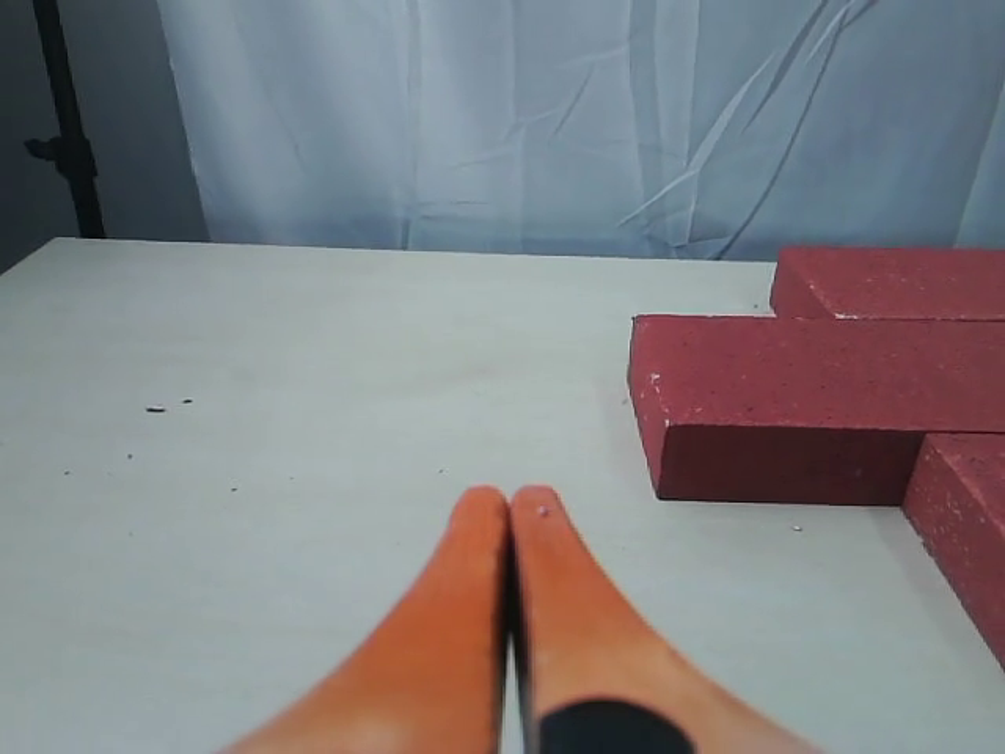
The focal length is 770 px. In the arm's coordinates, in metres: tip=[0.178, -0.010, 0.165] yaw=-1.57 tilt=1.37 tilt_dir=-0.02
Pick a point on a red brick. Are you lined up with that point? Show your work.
Red brick: pixel (817, 401)
Spot straight below the gripper: below the picture
Error right in the picture ≈ 0.173 m
Error up in the picture ≈ 0.241 m
Picture right, in the arm's axes = (cos(yaw), sin(yaw)) = (cos(-1.57), sin(-1.57)) = (0.001, -1.000)
Picture up, in the arm's axes = (-sin(yaw), cos(yaw)) = (1.000, 0.001)
Move = error right × picture right + error up × picture up = 0.173 × (0.001, -1.000) + 0.241 × (1.000, 0.001) = (0.241, -0.173) m
Goal = tip + move = (0.178, -0.010) + (0.241, -0.173) = (0.419, -0.183) m
Length of the move = √(0.241² + (-0.173)²) = 0.297 m
Lined up (within 0.02 m)? 0.297 ≥ 0.02, so no
